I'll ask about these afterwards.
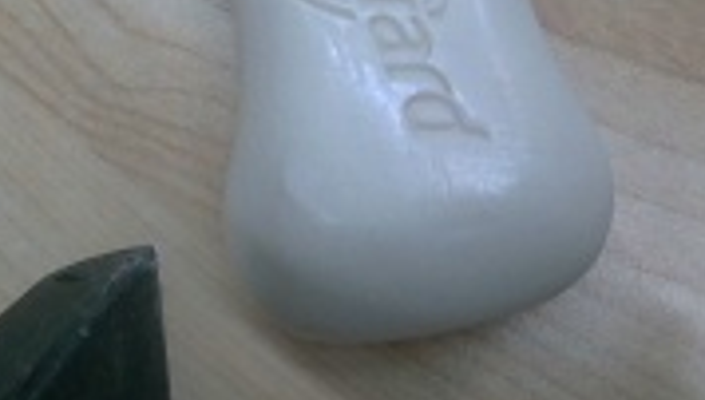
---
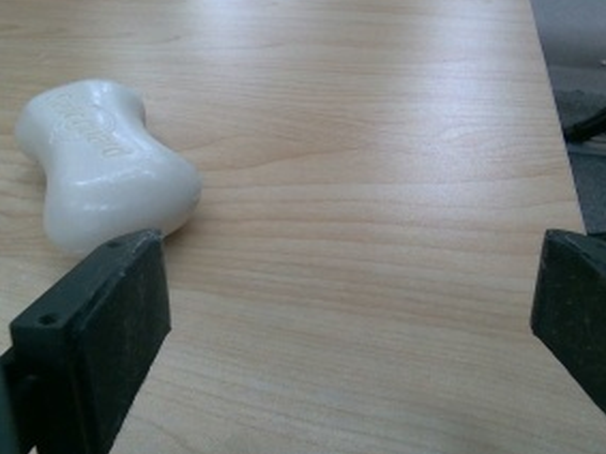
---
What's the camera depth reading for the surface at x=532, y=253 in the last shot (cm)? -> 15.3 cm from the camera.
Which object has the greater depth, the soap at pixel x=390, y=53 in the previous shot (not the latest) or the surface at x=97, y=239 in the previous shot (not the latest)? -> the surface at x=97, y=239 in the previous shot (not the latest)
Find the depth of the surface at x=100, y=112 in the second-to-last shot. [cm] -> That's 13.8 cm.
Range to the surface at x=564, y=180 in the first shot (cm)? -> It's 10.4 cm away.
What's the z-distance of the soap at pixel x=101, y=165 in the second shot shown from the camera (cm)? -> It's about 15.0 cm away.
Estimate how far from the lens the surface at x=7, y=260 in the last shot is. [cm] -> 16.6 cm.
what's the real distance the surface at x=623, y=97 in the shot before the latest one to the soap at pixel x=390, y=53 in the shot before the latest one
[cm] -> That's roughly 4.7 cm.
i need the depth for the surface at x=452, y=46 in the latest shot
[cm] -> I'd say 26.2 cm.
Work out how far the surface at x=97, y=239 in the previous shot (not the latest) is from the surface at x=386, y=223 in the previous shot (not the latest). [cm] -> The distance is about 5.4 cm.
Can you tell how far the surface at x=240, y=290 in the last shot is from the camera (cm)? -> The camera is 15.0 cm from the surface at x=240, y=290 in the last shot.
